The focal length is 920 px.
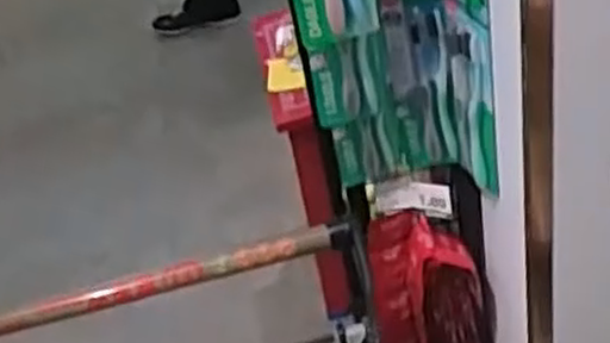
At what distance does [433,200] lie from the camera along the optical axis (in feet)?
3.427

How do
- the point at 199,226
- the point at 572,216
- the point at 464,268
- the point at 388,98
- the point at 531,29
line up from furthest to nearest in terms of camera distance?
the point at 199,226 > the point at 464,268 > the point at 388,98 > the point at 572,216 > the point at 531,29

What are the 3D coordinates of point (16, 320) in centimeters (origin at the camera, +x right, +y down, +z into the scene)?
(-26.6, 13.9, 91.3)

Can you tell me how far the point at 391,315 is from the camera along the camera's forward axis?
1.150 metres

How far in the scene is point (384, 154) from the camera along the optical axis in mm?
991

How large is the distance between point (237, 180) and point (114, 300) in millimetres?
1483

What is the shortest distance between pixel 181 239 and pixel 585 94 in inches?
67.42

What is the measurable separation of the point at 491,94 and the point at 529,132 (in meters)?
0.108

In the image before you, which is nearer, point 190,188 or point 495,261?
point 495,261

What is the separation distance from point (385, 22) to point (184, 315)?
1567 mm

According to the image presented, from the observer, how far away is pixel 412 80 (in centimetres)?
94.4

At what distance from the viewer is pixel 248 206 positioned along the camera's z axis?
236.5 centimetres

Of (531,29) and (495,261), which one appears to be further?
(495,261)

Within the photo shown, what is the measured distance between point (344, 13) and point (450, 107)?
0.682ft

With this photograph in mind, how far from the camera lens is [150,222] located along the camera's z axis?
94.91 inches

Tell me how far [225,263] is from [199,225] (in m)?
1.458

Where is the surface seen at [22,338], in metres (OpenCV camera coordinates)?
(-0.604, 0.359, 2.114)

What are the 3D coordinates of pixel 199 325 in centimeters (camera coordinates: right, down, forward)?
(-25.4, 37.8, 234.6)

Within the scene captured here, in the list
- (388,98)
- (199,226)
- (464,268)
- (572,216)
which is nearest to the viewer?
(572,216)

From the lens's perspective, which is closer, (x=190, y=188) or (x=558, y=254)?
(x=558, y=254)

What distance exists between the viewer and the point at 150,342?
2.298 m

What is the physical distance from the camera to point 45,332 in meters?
2.181

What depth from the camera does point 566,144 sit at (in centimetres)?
76.1
